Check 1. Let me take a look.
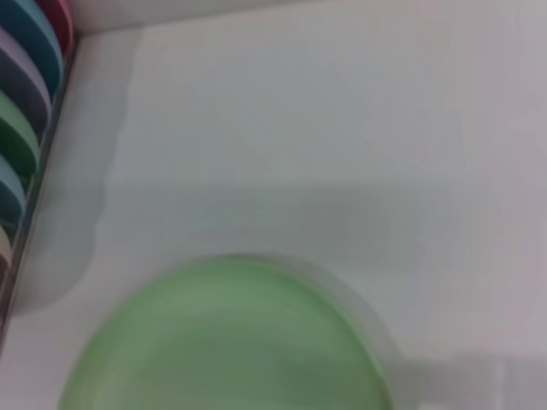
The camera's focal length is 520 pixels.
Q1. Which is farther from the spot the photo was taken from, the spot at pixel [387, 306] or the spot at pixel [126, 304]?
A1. The spot at pixel [126, 304], I'd say.

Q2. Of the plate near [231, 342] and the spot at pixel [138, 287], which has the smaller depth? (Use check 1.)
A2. The plate near [231, 342] is nearer the lens.

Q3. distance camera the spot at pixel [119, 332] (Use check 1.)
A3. I'd say 35.1 cm.

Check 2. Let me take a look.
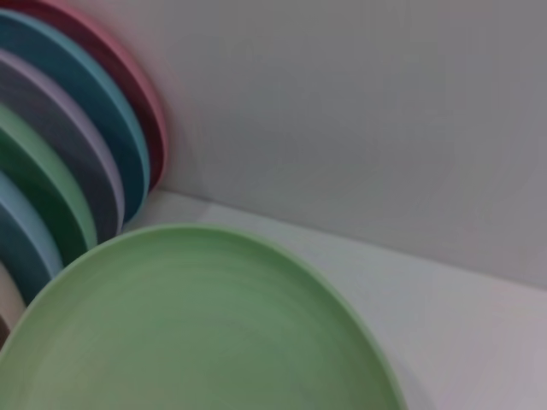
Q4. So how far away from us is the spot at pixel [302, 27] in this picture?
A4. It's about 33.0 cm away.

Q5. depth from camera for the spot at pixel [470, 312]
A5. Maybe 42.1 cm.

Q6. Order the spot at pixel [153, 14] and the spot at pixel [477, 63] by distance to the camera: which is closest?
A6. Should be the spot at pixel [477, 63].

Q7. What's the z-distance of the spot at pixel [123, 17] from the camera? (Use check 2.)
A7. 37.2 cm.

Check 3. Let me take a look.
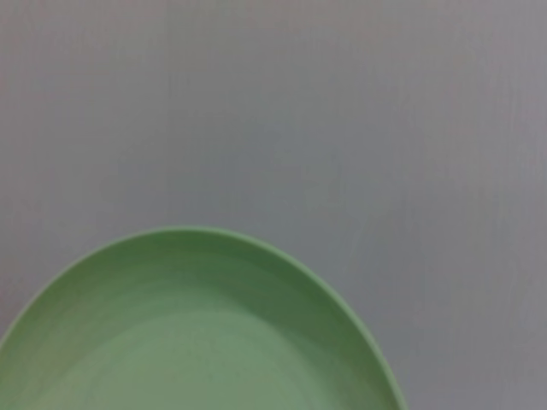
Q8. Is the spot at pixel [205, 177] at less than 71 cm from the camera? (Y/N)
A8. Y.

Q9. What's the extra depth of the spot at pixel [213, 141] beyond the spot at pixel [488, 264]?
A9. The spot at pixel [213, 141] is 11.8 cm farther back.

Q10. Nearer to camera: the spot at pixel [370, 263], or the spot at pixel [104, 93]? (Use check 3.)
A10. The spot at pixel [370, 263].

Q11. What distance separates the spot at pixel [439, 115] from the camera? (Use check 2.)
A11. I'd estimate 34.4 cm.

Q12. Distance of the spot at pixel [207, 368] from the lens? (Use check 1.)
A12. 32.0 cm, roughly.

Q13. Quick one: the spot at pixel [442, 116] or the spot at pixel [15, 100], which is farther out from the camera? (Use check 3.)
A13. The spot at pixel [15, 100] is deeper.

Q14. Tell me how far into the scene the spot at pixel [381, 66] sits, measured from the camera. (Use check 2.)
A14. It's roughly 33.2 cm from the lens.

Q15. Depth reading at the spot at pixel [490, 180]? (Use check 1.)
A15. About 30.5 cm.

